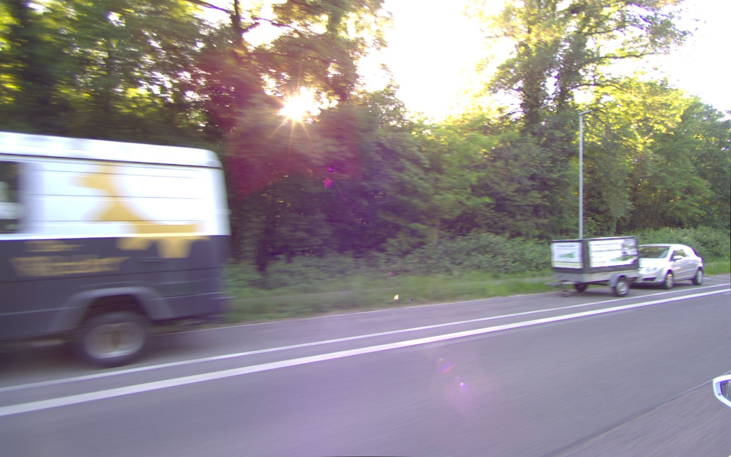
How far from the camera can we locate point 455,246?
16227mm

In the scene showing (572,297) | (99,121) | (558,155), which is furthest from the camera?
(558,155)

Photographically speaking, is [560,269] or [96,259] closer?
[96,259]

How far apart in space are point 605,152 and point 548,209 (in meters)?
5.02

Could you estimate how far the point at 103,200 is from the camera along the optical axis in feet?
14.8

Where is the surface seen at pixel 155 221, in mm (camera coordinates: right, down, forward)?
(-2724, -118, 4806)

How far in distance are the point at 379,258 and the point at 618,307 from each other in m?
7.94

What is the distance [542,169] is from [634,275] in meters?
11.6

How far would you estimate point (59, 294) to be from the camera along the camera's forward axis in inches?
168

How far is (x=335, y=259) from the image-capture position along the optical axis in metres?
14.8

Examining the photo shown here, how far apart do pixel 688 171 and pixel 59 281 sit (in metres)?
50.3

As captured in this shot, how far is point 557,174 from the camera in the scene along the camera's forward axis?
2309 cm

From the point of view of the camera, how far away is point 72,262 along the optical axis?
430 cm

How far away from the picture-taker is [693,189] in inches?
1371

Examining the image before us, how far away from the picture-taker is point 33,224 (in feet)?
13.7

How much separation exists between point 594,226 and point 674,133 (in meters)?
13.8

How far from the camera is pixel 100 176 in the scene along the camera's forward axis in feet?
14.9

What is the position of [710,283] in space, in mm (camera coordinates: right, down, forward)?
(11732, 1724, 12862)

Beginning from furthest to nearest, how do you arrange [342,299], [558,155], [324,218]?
[558,155]
[324,218]
[342,299]

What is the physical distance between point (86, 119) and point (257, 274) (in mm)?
7737

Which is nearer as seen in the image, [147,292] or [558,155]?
[147,292]

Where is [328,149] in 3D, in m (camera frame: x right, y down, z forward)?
(-1.29, -2.56, 12.26)

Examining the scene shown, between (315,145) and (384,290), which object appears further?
(315,145)
